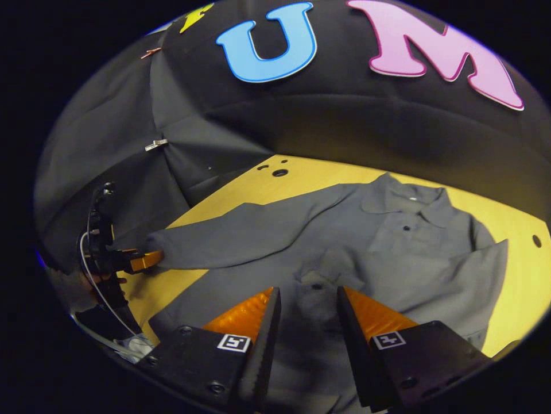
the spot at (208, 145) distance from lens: 27 inches
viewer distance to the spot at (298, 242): 13 inches
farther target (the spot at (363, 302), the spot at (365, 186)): the spot at (365, 186)
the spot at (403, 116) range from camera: 11 inches
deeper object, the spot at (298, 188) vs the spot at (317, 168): the spot at (317, 168)
